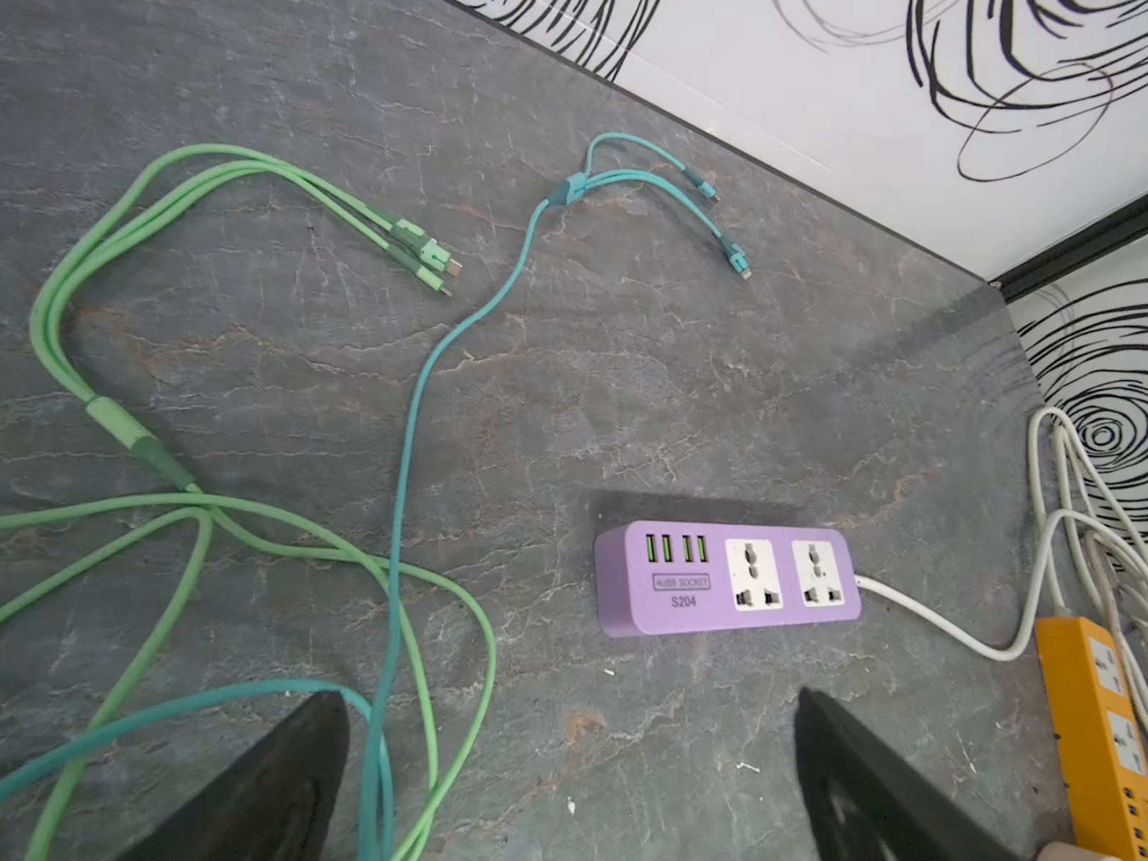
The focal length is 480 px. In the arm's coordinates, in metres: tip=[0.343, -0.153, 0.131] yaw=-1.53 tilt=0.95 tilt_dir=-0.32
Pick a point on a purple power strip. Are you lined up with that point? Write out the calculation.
Purple power strip: pixel (684, 577)
Where the gripper would land if it went straight down: (428, 683)
Error right in the image ≈ 0.113 m
Error up in the image ≈ 0.041 m
Image right, in the arm's axes = (cos(yaw), sin(yaw)) = (cos(-1.53), sin(-1.53)) = (0.041, -0.999)
Image up, in the arm's axes = (-sin(yaw), cos(yaw)) = (0.999, 0.041)
Move = error right · image right + error up · image up = 0.113 · (0.041, -0.999) + 0.041 · (0.999, 0.041) = (0.046, -0.111) m
New position = tip + move = (0.343, -0.153) + (0.046, -0.111) = (0.389, -0.264) m
Distance to move = √(0.046² + (-0.111)²) = 0.120 m
Lined up (within 0.02 m)? 0.120 ≥ 0.02, so no
